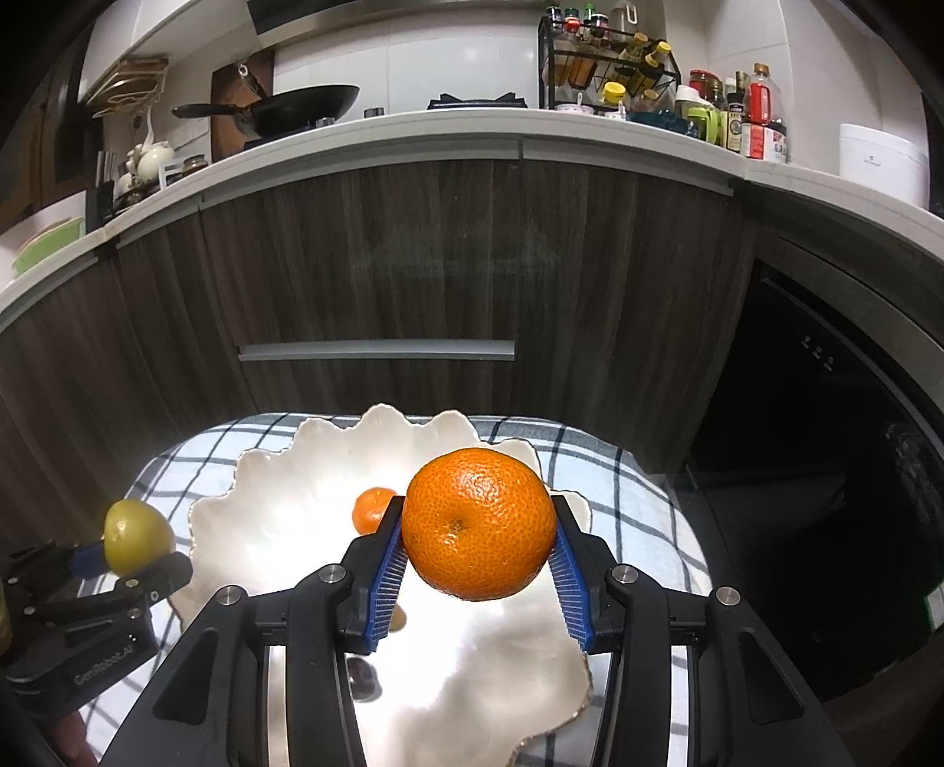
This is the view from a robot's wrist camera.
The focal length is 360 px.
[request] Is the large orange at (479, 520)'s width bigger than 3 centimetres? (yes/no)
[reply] Yes
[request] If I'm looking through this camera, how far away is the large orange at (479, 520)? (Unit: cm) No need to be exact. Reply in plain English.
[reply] I'd say 9 centimetres.
